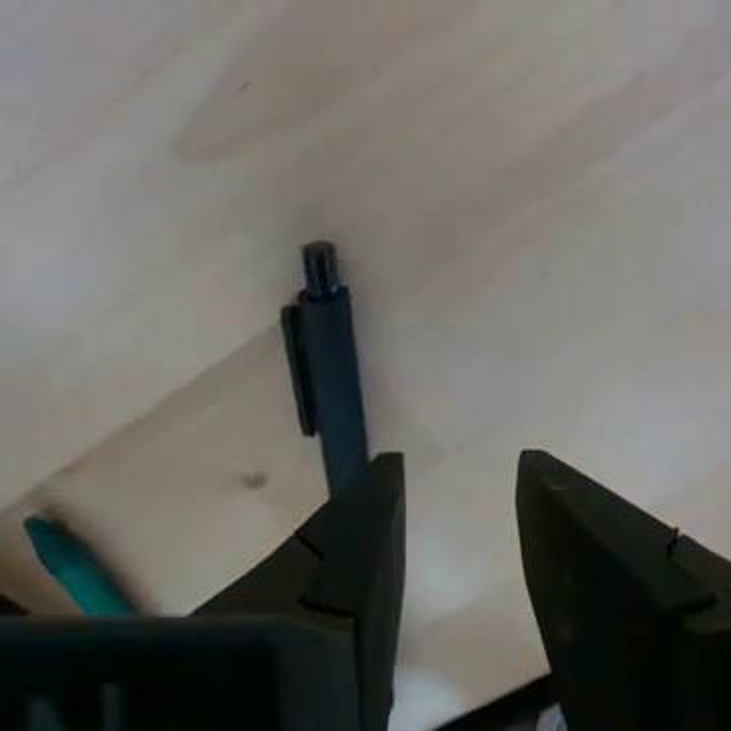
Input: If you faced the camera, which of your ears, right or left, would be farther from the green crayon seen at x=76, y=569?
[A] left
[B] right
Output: [A] left
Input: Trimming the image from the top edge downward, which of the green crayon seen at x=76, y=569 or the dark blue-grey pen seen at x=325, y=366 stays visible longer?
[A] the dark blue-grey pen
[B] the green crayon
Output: [B] the green crayon
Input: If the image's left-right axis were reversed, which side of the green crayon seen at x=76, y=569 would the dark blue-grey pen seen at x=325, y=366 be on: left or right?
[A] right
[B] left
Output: [B] left
